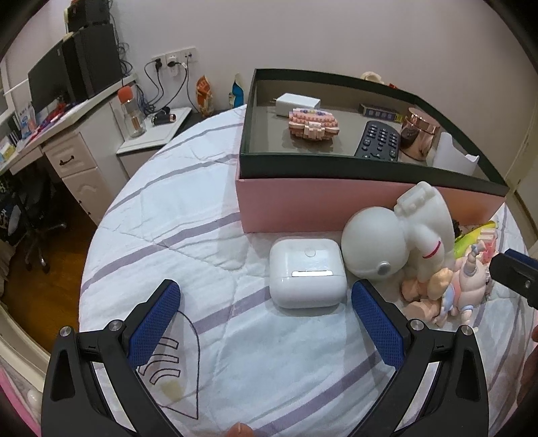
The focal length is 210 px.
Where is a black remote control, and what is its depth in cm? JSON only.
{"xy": [380, 142], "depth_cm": 17.8}
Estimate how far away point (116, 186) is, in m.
0.786
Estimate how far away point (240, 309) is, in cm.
10.5
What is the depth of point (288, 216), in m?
0.125
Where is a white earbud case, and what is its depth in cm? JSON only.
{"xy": [307, 272], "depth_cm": 10.2}
